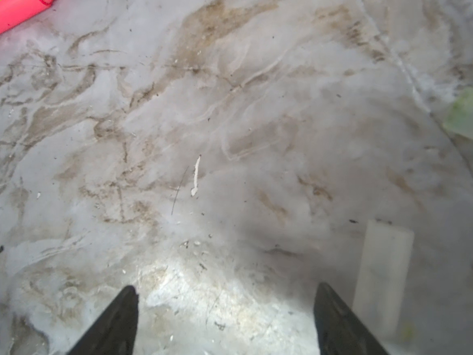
(1) whats the distance gripper tips -> the pink pen seen at [27, 0]
No need to be exact. Reply in plain English.
Solution: 0.20 metres in a straight line.
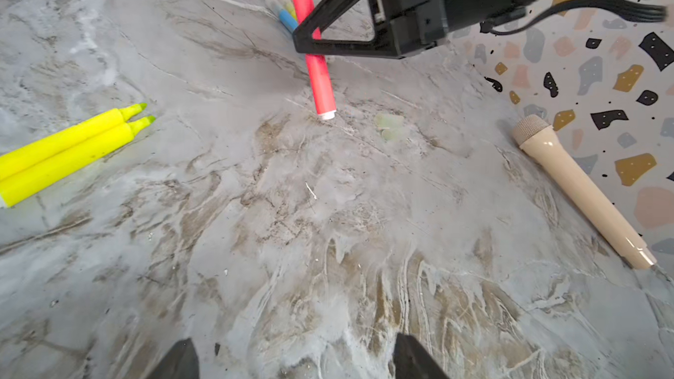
(2) whats the distance gripper tips -> the bright yellow highlighter pen seen at [25, 157]
No need to be exact. Reply in plain English.
Solution: 0.23 metres in a straight line.
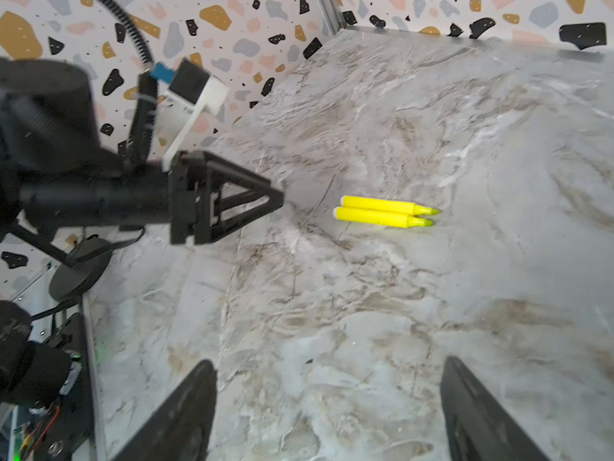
(3) whats the distance gripper tips -> the yellow pen seen at [409, 208]
No need to be exact. Reply in plain English.
Solution: 0.30 metres in a straight line.
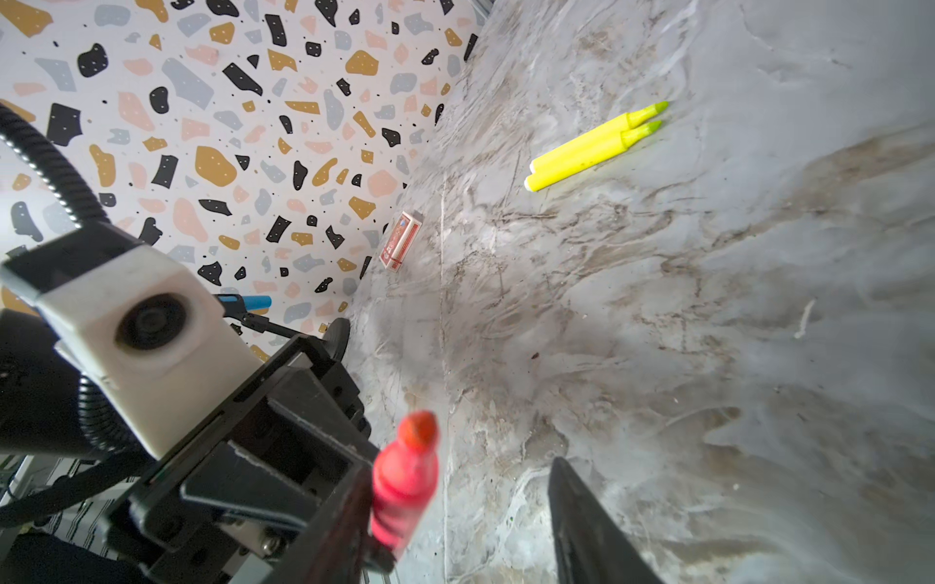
(4) whats the distance gripper tips -> the yellow pen seen at [615, 144]
No need to be exact. Reply in plain English.
Solution: 0.25 metres in a straight line.
